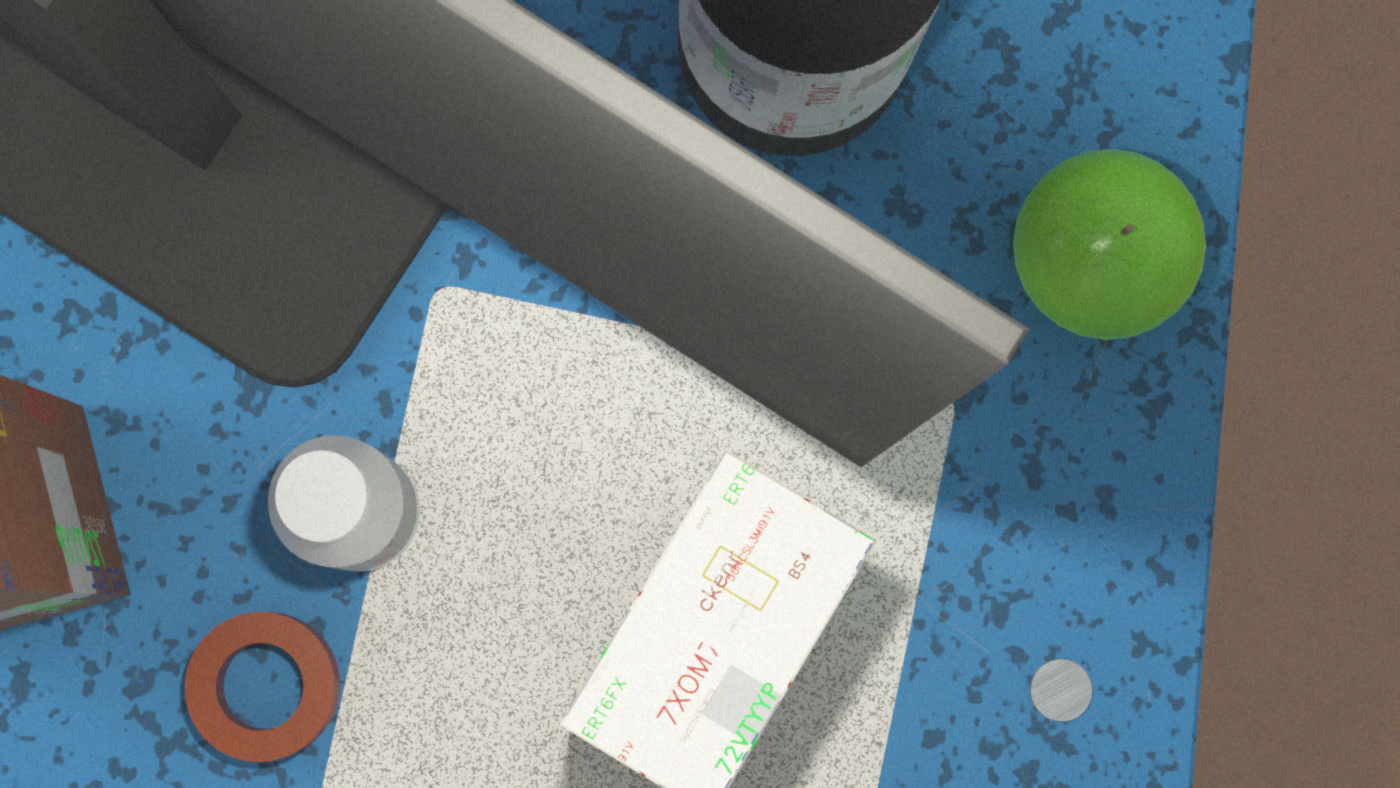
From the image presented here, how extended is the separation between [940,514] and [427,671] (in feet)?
0.659

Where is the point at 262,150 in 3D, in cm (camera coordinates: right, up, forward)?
(-16.4, 9.1, 101.6)

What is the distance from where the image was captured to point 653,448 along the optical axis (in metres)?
1.019

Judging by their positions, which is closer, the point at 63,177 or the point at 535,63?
the point at 535,63

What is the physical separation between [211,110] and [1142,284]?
1.112ft

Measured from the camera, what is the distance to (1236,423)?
1.963 metres

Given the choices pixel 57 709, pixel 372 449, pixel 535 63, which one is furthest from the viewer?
pixel 57 709

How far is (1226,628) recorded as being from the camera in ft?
6.399

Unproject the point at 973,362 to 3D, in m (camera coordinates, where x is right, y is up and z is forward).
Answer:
(0.055, 0.006, 0.544)

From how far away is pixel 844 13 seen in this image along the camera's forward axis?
0.795 metres

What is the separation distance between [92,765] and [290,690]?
7.8 cm

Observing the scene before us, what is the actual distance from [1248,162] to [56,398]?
3.948 ft

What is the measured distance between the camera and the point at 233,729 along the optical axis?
98.9cm

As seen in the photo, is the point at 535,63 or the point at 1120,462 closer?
the point at 535,63

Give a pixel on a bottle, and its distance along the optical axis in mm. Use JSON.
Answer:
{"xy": [343, 504], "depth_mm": 893}

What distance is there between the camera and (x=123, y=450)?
3.331ft

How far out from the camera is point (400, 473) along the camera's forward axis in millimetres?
965

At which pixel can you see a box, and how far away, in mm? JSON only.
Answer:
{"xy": [718, 630], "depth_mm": 854}

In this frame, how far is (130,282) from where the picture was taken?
1.011m
